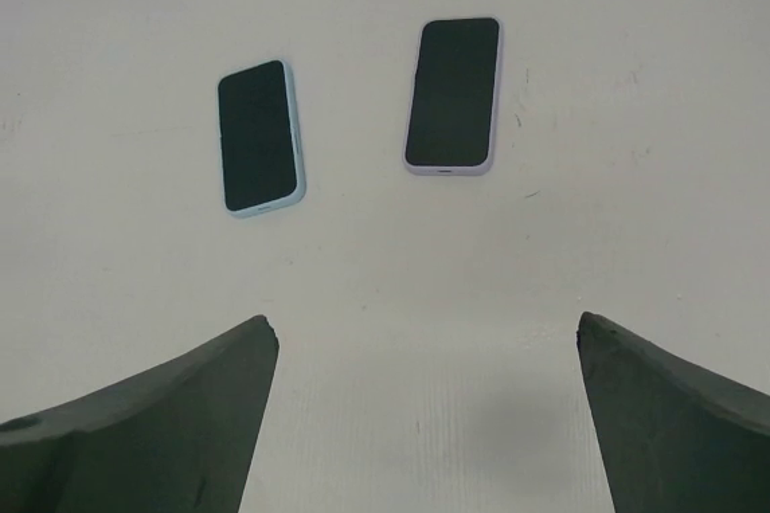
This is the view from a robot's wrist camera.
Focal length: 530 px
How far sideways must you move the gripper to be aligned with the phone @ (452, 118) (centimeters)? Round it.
2 cm right
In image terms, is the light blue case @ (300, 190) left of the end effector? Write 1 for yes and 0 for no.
1
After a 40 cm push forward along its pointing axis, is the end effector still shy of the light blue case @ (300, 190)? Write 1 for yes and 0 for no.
0
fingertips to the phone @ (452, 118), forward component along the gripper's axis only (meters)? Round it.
0.29 m
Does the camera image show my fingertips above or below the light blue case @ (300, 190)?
below
